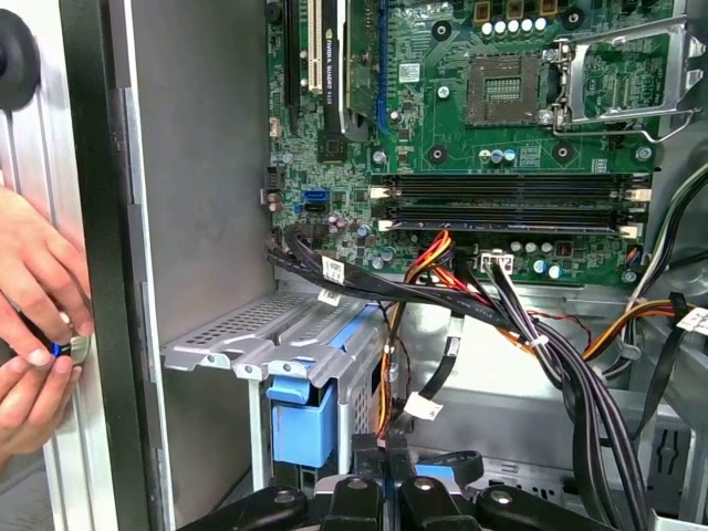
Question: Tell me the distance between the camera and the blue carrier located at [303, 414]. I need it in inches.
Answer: 7.2

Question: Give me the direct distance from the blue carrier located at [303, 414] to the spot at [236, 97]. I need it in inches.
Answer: 7.7

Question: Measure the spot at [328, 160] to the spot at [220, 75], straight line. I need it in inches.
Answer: 3.3

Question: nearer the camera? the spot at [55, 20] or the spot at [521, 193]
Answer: spot at [521, 193]

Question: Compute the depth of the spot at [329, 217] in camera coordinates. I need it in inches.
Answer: 12.0

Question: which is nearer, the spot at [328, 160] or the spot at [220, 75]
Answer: spot at [220, 75]

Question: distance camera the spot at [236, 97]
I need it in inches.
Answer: 10.6

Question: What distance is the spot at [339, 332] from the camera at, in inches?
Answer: 9.4

